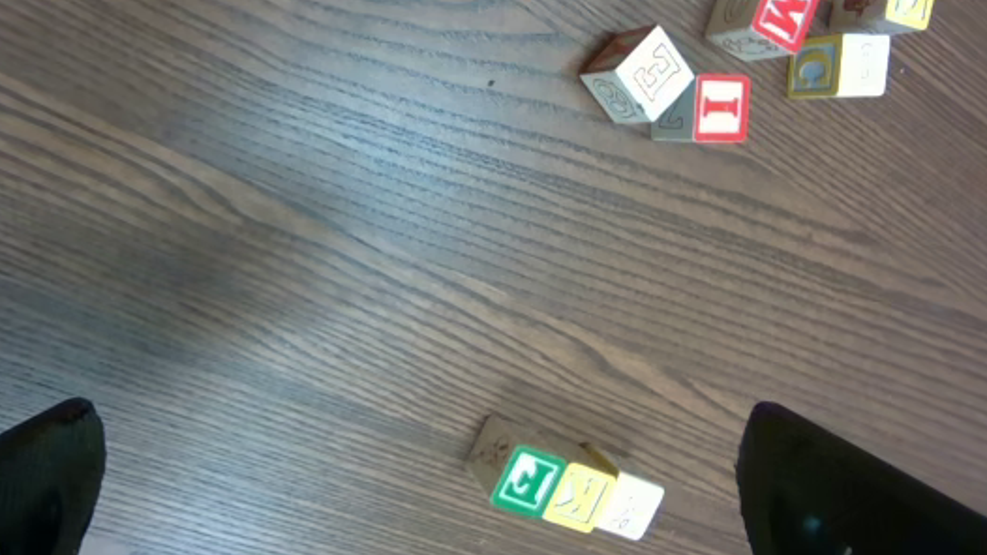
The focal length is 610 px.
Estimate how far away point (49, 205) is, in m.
0.229
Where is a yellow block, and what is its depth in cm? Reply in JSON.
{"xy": [580, 499], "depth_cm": 28.1}
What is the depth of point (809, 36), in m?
0.321
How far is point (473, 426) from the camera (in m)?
0.295
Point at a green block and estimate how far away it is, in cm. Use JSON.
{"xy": [533, 469], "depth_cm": 27.2}
